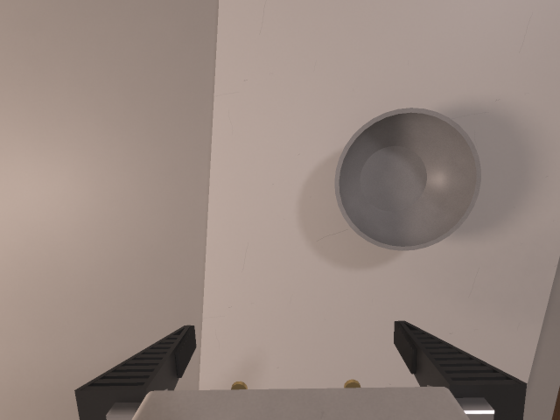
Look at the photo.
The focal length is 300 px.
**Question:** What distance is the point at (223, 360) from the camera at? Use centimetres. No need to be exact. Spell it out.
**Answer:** twenty-seven centimetres

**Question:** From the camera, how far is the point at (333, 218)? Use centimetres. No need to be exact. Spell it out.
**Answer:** twenty-four centimetres

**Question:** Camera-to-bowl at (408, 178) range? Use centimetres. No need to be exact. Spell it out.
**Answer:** twenty-three centimetres

